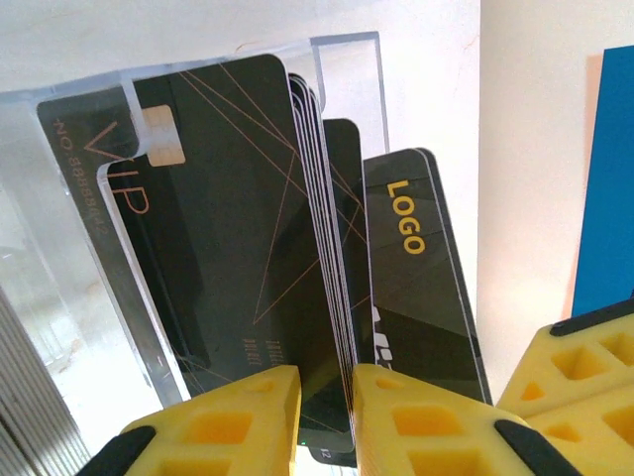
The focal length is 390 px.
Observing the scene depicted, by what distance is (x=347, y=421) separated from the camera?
9.4cm

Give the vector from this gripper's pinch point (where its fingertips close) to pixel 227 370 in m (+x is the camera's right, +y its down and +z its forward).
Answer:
(-0.025, -0.001, 0.006)

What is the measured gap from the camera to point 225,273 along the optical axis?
0.284ft

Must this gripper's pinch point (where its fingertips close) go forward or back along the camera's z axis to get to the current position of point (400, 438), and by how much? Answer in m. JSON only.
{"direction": "back", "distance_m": 0.035}

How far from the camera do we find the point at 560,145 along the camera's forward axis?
0.50 m

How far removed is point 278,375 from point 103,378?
96 mm

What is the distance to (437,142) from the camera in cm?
38.9

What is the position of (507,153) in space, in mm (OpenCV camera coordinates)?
(262, -116, 534)

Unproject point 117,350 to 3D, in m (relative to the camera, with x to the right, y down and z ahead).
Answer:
(-0.076, 0.043, 0.146)

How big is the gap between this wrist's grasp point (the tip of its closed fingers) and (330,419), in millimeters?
10

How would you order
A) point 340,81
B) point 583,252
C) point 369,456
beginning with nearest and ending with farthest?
point 369,456 → point 340,81 → point 583,252

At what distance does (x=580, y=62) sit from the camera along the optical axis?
18.05 inches

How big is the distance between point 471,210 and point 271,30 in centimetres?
40.3

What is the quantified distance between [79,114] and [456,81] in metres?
0.42

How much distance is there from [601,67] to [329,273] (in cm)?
53.7

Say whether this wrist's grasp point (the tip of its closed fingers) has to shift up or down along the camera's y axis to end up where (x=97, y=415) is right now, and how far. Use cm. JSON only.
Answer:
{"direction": "down", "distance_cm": 3.1}

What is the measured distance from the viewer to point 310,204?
7.3 centimetres

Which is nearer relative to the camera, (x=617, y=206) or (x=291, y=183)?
(x=291, y=183)

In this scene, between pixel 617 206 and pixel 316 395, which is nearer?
pixel 316 395

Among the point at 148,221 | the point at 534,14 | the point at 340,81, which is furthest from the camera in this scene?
the point at 534,14

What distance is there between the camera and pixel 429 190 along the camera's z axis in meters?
0.08

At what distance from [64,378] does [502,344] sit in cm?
65.8

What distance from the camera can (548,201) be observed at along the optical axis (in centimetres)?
53.0

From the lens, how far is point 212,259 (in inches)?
3.38

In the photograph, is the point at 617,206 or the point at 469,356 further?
the point at 617,206

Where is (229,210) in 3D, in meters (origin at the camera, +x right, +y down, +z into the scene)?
(-0.018, -0.005, 0.079)
